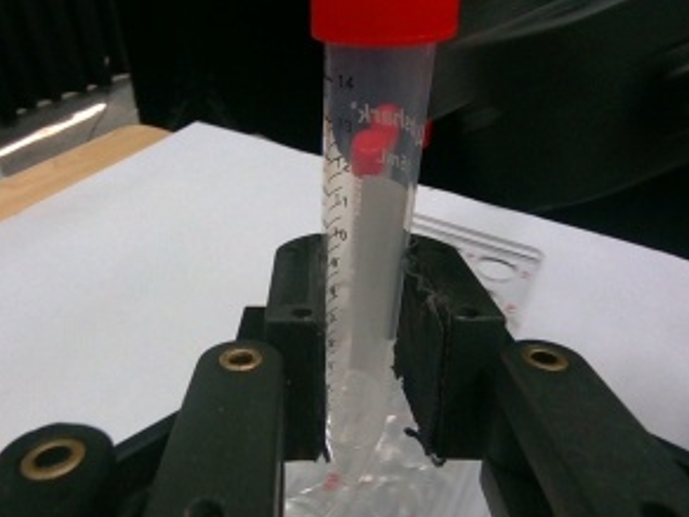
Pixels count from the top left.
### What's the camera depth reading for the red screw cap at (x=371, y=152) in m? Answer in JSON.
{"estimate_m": 0.07}

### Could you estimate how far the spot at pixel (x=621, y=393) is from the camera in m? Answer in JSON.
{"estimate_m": 0.26}

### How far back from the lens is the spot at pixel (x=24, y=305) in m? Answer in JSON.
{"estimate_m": 0.29}

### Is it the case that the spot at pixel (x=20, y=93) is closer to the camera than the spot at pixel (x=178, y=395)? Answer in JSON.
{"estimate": false}

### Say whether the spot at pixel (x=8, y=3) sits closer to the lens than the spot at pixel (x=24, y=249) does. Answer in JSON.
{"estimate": false}

